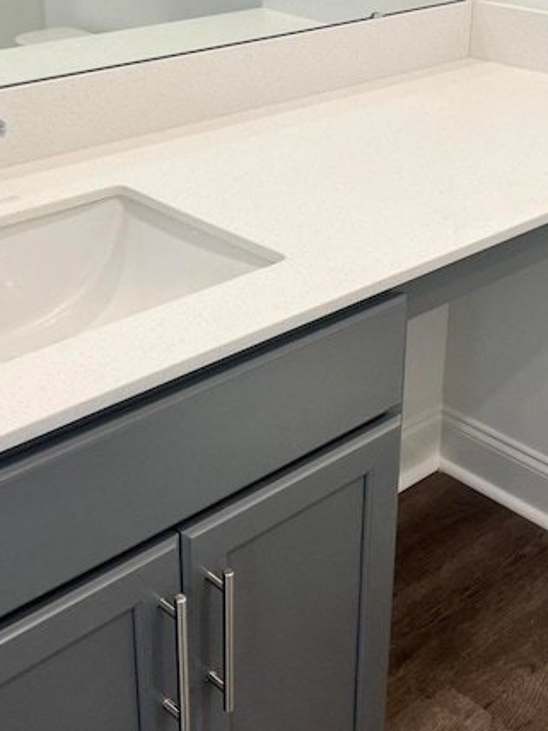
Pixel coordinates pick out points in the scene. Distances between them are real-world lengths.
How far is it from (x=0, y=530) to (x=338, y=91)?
107 cm

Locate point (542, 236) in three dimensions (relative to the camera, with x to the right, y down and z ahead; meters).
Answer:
(0.34, -0.16, 1.39)

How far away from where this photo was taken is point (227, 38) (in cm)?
161

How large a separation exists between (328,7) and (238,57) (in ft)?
0.77

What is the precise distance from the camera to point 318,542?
1234mm

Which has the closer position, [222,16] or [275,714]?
[275,714]

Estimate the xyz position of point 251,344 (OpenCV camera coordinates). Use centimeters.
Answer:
(-2, -2, 102)

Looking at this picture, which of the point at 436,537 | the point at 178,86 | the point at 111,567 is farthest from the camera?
the point at 436,537

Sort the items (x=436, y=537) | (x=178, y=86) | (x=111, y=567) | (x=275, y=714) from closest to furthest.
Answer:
(x=111, y=567) → (x=275, y=714) → (x=178, y=86) → (x=436, y=537)

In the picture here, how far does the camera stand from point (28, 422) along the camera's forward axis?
877mm

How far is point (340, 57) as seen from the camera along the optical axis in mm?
1742

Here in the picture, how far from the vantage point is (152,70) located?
1.52 metres

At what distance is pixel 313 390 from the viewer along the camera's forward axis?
1.13 m

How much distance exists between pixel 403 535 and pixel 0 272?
3.75ft

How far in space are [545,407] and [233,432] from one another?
3.92 ft

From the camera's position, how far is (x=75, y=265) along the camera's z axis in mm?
1354

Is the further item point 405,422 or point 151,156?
point 405,422

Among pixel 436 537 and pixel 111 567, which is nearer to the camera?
pixel 111 567

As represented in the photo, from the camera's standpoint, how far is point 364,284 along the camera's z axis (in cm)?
111

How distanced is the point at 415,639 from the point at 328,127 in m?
0.90

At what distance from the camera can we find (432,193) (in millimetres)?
1337

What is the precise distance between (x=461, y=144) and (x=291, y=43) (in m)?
0.34

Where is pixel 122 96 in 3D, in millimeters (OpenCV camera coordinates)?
(-210, -371, 1500)
